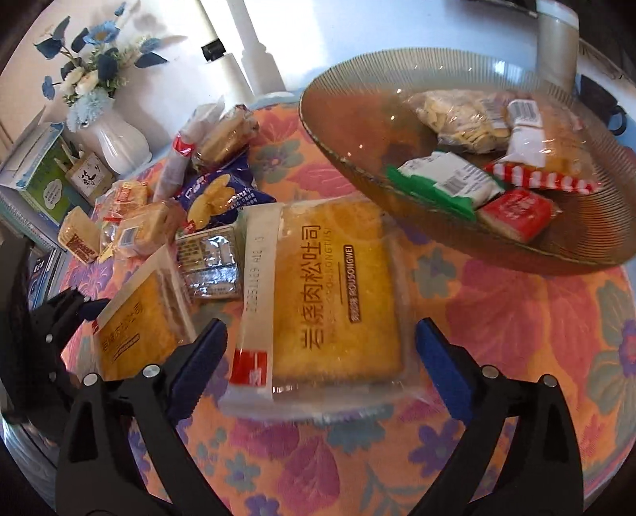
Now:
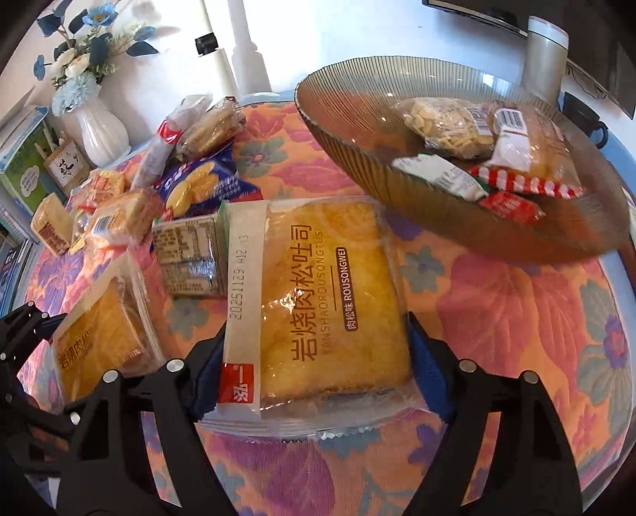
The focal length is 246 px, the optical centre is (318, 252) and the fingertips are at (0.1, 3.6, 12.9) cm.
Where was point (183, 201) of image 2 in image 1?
[203, 214]
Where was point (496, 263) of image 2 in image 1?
[508, 270]
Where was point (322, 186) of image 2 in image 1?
[338, 189]
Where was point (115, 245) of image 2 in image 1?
[142, 255]
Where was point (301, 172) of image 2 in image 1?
[317, 175]
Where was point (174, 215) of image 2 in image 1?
[196, 228]
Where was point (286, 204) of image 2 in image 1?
[298, 206]
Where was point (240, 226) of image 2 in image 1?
[256, 228]
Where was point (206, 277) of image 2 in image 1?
[229, 281]
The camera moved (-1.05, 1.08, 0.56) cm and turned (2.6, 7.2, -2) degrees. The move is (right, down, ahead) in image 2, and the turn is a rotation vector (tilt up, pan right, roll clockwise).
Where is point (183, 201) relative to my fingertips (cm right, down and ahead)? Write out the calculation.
Match in image 1: (203, 214)
Lens distortion: too large to triangulate
Depth ≈ 15.1 cm
Right of the camera ≈ -9.5 cm
Down from the camera ≈ -3.6 cm
Offset = (right, down, depth) - fingertips = (-9.5, -3.6, 15.1) - (0.1, 3.6, 12.9) = (-9.6, -7.2, 2.2) cm
Would the fingertips close on that exact spot? no
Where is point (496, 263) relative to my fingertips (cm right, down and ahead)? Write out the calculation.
Match in image 1: (508, 270)
Lens distortion: too large to triangulate
Depth ≈ 12.8 cm
Right of the camera ≈ 11.5 cm
Down from the camera ≈ 0.8 cm
Offset = (right, down, depth) - fingertips = (11.5, 0.8, 12.8) - (0.1, 3.6, 12.9) = (11.4, -2.8, -0.1) cm
Would the fingertips close on that exact spot? no
